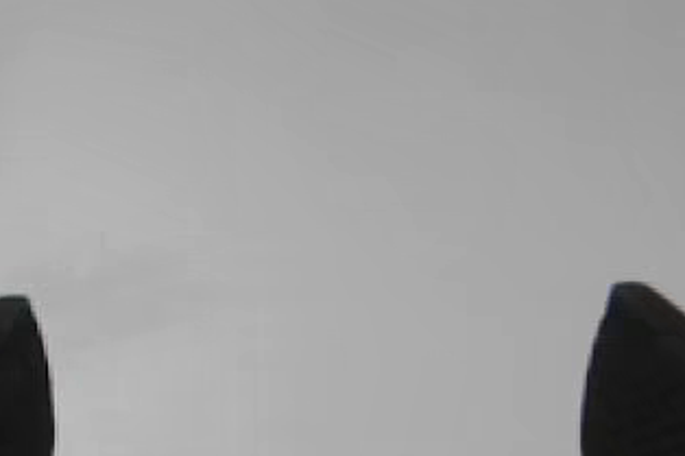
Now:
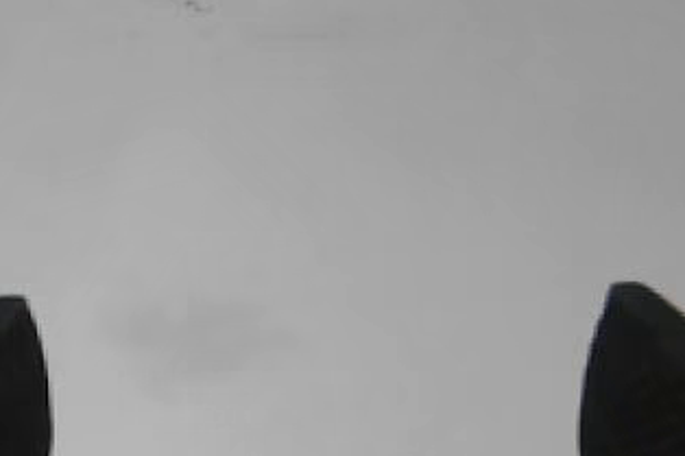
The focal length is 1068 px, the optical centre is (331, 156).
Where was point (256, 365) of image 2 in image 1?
[172, 323]
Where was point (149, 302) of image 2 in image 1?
[50, 255]
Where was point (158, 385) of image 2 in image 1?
[65, 352]
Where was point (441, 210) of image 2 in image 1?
[370, 129]
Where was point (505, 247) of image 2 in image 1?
[440, 170]
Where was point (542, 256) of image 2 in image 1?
[480, 178]
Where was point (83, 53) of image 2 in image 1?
out of view
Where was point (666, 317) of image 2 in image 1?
on the gripper
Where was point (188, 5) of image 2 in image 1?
out of view
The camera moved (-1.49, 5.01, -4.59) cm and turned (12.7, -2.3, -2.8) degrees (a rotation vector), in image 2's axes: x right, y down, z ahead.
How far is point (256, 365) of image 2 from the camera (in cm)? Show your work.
Same point in image 1: (172, 323)
Lens distortion: small
Corrected for the turn = (172, 323) rotated by (-12.7, 2.3, 2.8) degrees = (193, 569)
Disparity in y = 569 - 365 = 204 px
Pixels from centre = 569 - 156 = 413 px
Depth = (focal length · move down - pixels from centre · move ahead) / disparity = (1068 · 5.01 - 413 · (-4.59)) / 204 = (5350.68 - (-1895.67)) / 204 = 7246.35 / 204 = 35.5 cm
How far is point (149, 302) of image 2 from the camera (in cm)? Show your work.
Same point in image 1: (50, 255)
Lens distortion: small
Corrected for the turn = (50, 255) rotated by (-12.7, 2.3, 2.8) degrees = (73, 487)
Disparity in y = 487 - 302 = 185 px
Pixels from centre = 487 - 156 = 331 px
Depth = (focal length · move down - pixels from centre · move ahead) / disparity = (1068 · 5.01 - 331 · (-4.59)) / 185 = (5350.68 - (-1519.29)) / 185 = 6869.97 / 185 = 37.1 cm
